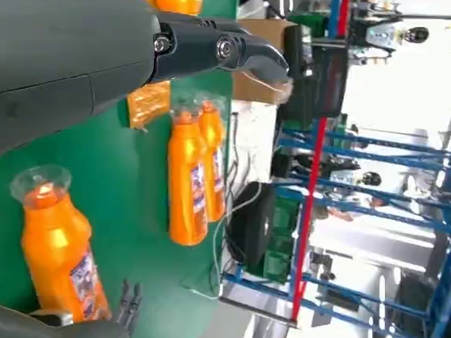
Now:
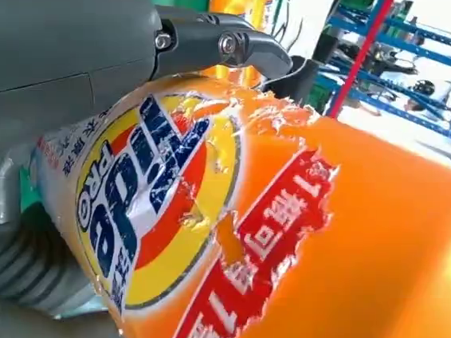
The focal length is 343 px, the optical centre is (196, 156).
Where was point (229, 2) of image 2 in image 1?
[183, 162]
